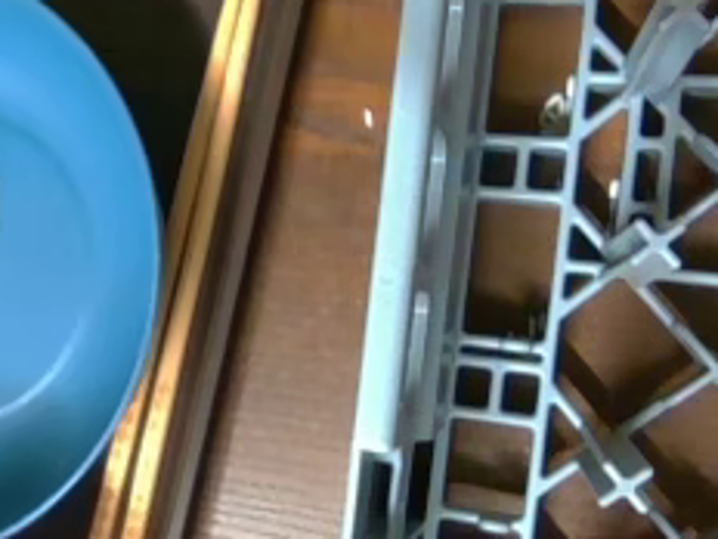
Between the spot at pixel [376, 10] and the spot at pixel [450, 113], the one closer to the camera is the spot at pixel [450, 113].
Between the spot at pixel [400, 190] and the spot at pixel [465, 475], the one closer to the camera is the spot at pixel [400, 190].
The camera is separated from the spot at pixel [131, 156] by 31.3 cm.
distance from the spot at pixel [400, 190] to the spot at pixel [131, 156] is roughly 11.2 cm
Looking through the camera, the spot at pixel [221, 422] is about 34.3 cm away.
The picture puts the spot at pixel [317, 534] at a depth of 33.7 cm.
